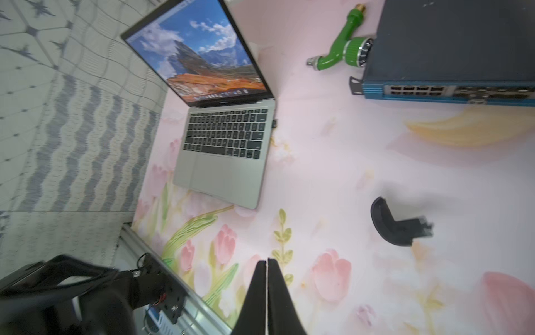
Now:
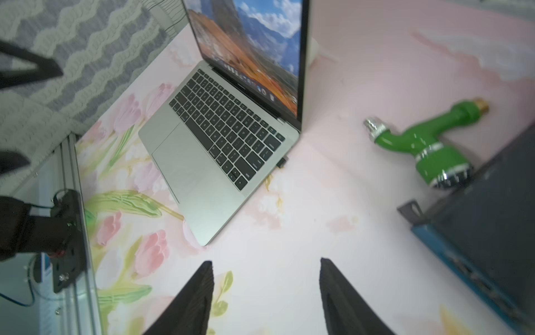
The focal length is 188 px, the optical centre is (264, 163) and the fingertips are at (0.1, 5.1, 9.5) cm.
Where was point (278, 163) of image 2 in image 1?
[272, 125]
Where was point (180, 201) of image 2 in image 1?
[225, 197]
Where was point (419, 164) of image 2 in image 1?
[346, 60]
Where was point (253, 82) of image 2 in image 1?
[229, 91]
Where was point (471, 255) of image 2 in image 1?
[390, 78]
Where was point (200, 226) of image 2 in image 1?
[246, 198]
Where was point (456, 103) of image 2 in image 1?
[347, 15]
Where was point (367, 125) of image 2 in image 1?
[309, 63]
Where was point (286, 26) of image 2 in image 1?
[229, 40]
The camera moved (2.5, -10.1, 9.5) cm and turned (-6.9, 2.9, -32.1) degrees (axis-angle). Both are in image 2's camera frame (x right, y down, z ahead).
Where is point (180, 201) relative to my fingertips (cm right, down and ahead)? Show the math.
Match in image 1: (225, 197)
Lens distortion: small
Corrected for the turn = (225, 197) rotated by (6.9, -2.9, 32.1) degrees = (210, 147)
Shift in y = 147 - 201 = -54 px
Pixels from centre = 147 - 163 = -16 px
Depth = (focal length × move down - pixels from centre × move ahead) / shift = (188 × (-10.1) - (-16) × 9.5) / (-54) = (-1898.8 - (-152)) / (-54) = -1746.8 / (-54) = 32.3 cm
Right of the camera ≈ -14.7 cm
Down from the camera ≈ 6.2 cm
Offset = (right, down, depth) - fingertips = (-14.7, 6.2, 32.3) - (0.1, 5.1, 9.5) = (-14.8, 1.1, 22.8) cm
Is that point where the fingertips would close? no
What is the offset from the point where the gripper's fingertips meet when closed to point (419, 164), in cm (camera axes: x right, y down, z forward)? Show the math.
Match in image 1: (346, 60)
Lens distortion: small, but non-square pixels can throw off triangulation
Estimated depth ≈ 20.0 cm
Right of the camera = (x - centre x) × depth / focal length = (419 - 264) × 20.0 / 188 = 16.5 cm
Down from the camera = (y - centre y) × depth / focal length = (164 - 163) × 20.0 / 188 = 0.1 cm
Offset = (right, down, depth) - fingertips = (16.5, 0.1, 20.0) - (0.1, 5.1, 9.5) = (16.4, -5.0, 10.5) cm
Is that point where the fingertips would close? no
